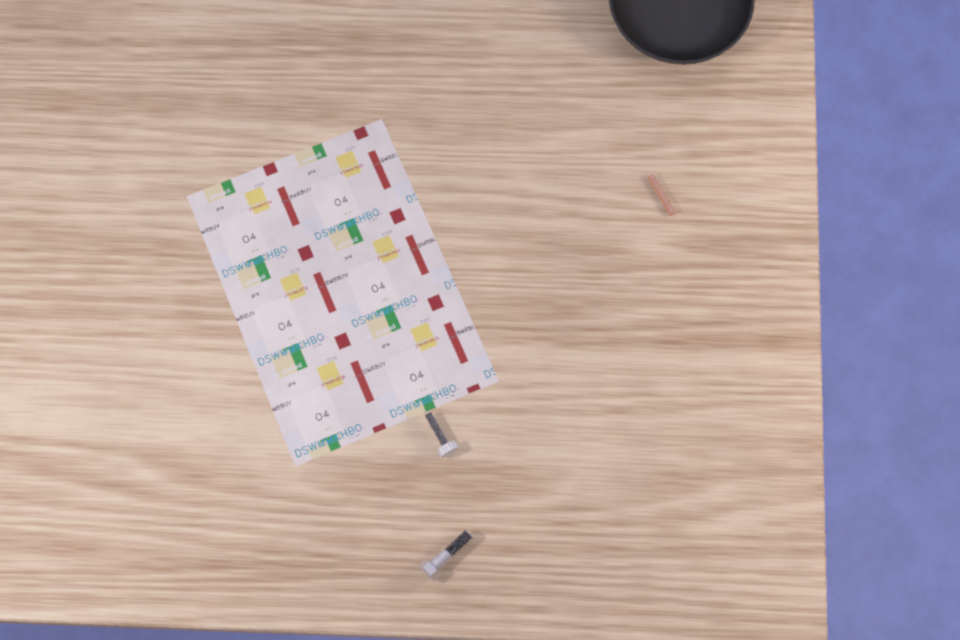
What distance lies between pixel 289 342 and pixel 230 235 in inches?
4.96

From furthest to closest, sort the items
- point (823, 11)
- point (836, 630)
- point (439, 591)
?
point (823, 11) → point (836, 630) → point (439, 591)

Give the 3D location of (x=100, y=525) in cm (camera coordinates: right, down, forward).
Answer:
(-35.6, 19.3, 148.3)

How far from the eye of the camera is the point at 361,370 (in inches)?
59.98

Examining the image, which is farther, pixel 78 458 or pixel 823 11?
pixel 823 11

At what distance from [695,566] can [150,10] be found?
787mm

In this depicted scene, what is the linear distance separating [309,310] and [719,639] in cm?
49.8

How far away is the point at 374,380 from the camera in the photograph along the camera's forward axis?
152.1cm

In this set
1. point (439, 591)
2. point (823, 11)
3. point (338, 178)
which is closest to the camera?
point (439, 591)

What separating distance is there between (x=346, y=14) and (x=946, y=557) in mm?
1213

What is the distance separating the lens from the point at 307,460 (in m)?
1.499

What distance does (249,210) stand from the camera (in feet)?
5.152

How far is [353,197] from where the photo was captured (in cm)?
157.4

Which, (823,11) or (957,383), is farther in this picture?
(823,11)

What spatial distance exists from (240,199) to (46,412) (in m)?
0.279

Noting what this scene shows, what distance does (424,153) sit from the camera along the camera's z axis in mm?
1587

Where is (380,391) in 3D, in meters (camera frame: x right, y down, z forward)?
(-0.095, 0.069, 1.518)

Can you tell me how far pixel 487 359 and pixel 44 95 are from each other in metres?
0.528

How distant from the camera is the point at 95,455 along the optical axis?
1.502 metres

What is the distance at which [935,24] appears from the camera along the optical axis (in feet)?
8.192

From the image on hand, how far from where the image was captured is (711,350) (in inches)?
60.15

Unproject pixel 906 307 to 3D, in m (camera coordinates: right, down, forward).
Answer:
(0.638, -0.019, 2.366)

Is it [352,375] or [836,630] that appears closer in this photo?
[352,375]
